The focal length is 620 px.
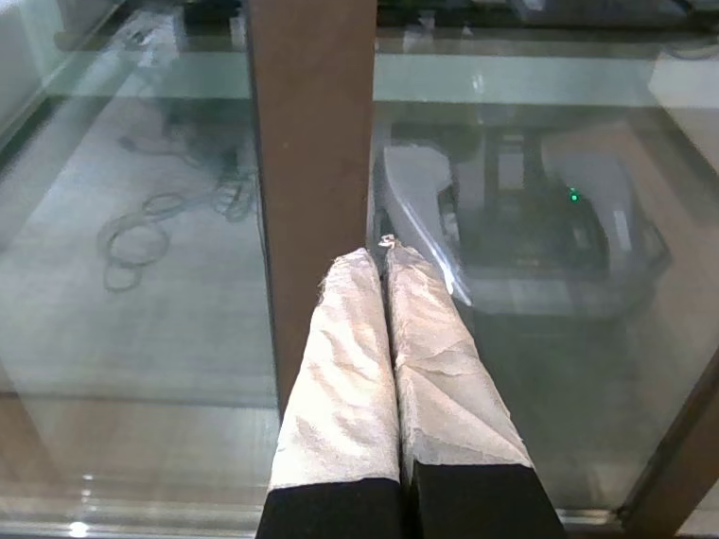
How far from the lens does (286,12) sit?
0.27 meters

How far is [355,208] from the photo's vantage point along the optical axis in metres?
0.34

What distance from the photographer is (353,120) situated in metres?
0.31

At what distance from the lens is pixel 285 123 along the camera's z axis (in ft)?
1.00

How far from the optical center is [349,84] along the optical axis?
0.29 m

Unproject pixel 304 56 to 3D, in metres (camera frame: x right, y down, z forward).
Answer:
(-0.025, -0.096, 0.284)

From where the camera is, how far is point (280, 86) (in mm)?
292

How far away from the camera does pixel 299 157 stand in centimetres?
31.9

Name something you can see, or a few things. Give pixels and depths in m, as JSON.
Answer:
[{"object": "brown stile", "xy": [309, 144], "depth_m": 0.314}]

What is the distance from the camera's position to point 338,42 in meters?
0.28
